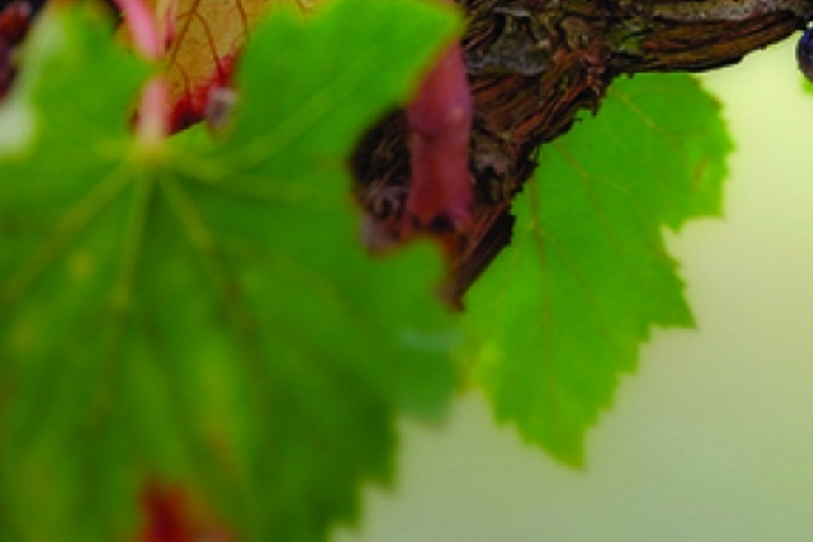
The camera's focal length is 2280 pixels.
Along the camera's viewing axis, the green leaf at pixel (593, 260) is 442mm out.
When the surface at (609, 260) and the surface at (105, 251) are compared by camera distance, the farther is the surface at (609, 260).
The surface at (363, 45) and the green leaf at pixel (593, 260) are 145mm apart.
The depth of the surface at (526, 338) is 437mm.
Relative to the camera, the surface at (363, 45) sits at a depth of 304mm.
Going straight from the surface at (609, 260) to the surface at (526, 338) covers 22mm.
